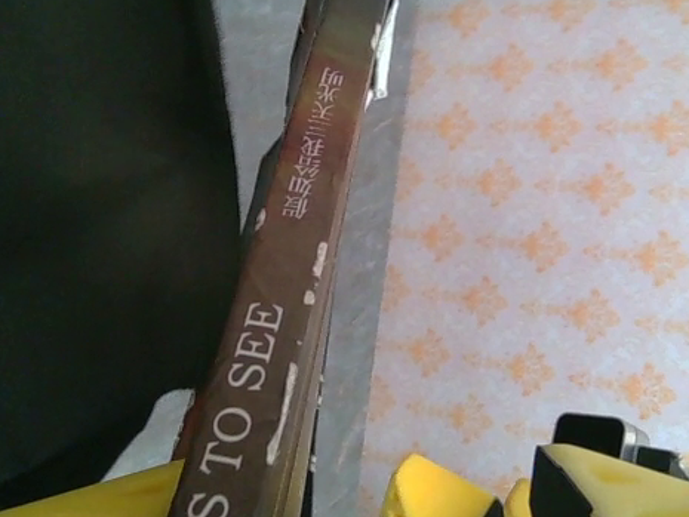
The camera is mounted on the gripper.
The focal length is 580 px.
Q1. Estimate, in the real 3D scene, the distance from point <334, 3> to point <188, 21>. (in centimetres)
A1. 13.7cm

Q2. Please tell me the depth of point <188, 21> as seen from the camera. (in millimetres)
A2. 205mm

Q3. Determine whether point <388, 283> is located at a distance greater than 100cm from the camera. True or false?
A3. false

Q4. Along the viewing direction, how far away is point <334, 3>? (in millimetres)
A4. 88mm

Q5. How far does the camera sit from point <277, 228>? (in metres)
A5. 0.070m

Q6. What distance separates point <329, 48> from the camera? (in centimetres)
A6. 8.4cm

